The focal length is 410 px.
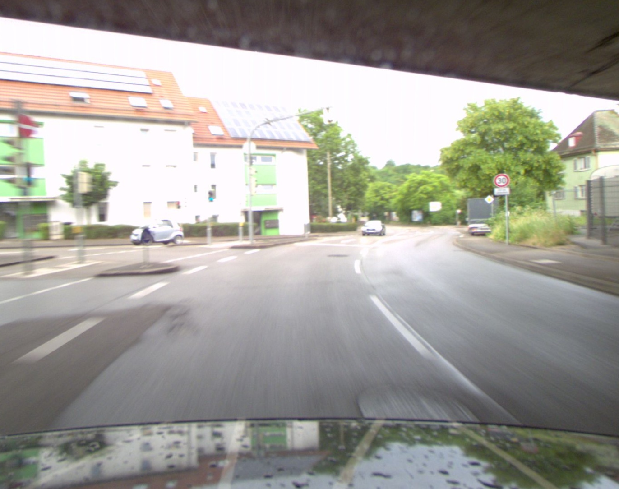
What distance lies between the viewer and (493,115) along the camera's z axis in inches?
1702

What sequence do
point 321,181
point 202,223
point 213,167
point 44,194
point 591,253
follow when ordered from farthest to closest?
point 321,181 > point 213,167 > point 202,223 > point 44,194 > point 591,253

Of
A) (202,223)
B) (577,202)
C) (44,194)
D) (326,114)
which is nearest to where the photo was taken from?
(326,114)

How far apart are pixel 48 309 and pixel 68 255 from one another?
396 inches

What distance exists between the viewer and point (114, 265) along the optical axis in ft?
40.5

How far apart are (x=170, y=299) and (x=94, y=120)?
24295mm

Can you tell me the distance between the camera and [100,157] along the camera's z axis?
1042 inches

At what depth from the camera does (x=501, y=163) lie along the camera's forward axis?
4203 centimetres

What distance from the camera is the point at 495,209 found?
37.8m

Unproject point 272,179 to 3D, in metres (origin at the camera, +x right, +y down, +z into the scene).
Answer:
(-3.91, -6.15, 38.58)

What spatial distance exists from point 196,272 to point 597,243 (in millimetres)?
13728

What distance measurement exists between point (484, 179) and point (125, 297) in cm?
4220

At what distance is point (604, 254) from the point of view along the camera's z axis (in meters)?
13.7

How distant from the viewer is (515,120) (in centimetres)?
4350

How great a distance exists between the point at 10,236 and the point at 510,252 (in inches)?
1086

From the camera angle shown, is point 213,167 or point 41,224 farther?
point 213,167

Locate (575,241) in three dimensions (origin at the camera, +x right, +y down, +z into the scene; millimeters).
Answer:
(9479, -205, 17114)

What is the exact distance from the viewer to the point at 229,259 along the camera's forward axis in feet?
48.3

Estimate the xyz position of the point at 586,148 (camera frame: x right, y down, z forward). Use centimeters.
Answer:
(2722, -992, 4638)

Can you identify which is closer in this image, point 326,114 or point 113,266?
point 113,266

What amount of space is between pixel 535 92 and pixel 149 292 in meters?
14.1

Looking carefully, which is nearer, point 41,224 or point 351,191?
point 41,224

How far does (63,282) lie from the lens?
8.82 meters
